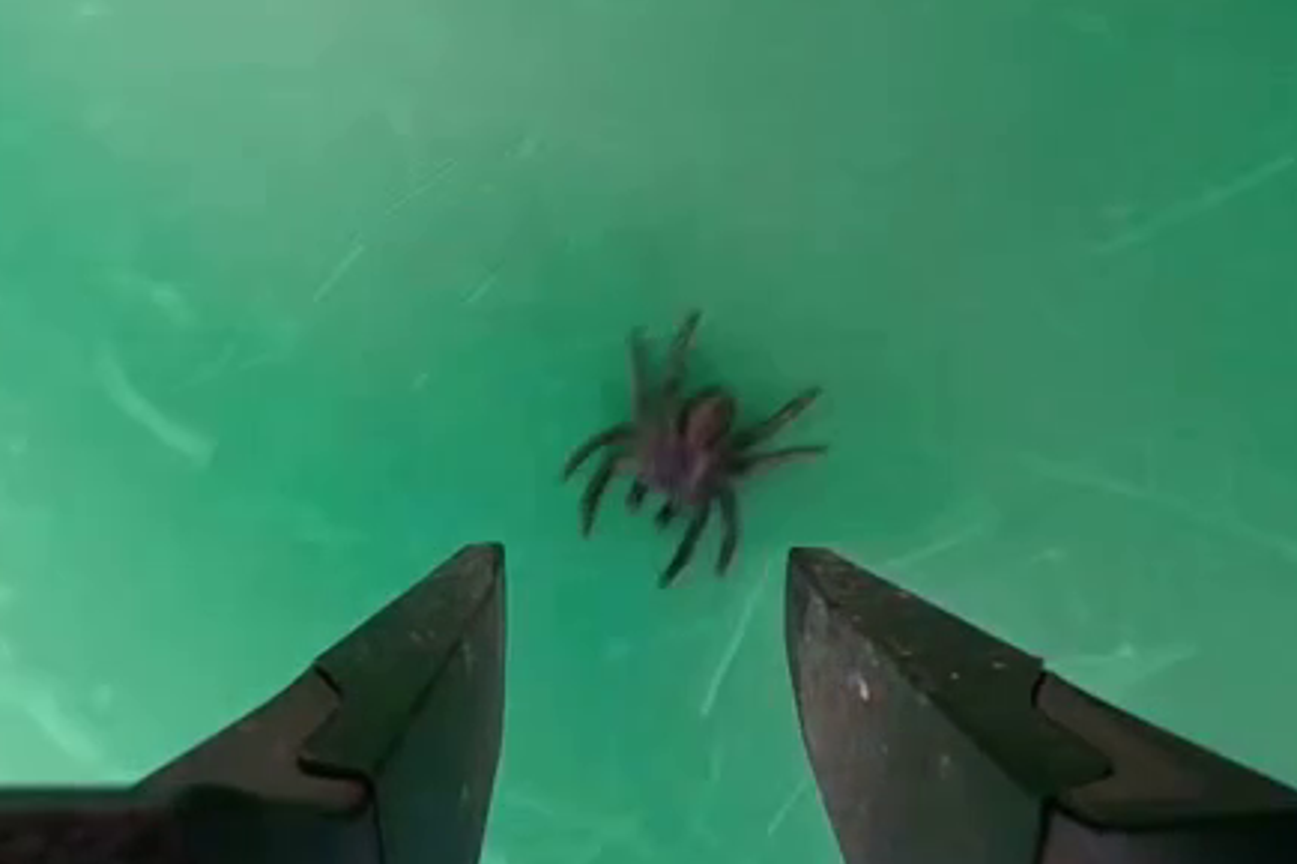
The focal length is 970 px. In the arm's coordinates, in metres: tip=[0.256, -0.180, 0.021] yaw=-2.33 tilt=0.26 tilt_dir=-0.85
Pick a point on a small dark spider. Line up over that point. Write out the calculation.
Small dark spider: at (688, 449)
Spot straight below the gripper: (630, 542)
Error right in the picture ≈ 0.008 m
Error up in the picture ≈ 0.013 m
Picture right, in the arm's axes = (cos(yaw), sin(yaw)) = (cos(-2.33), sin(-2.33)) = (-0.688, -0.725)
Picture up, in the arm's axes = (-sin(yaw), cos(yaw)) = (0.725, -0.688)
Move = error right × picture right + error up × picture up = 0.008 × (-0.688, -0.725) + 0.013 × (0.725, -0.688) = (0.004, -0.015) m
Target = tip + move = (0.256, -0.180) + (0.004, -0.015) = (0.260, -0.195) m
Distance to move = √(0.004² + (-0.015)²) = 0.016 m
Lined up before the move (within 0.02 m)? 0.016 < 0.02, so yes
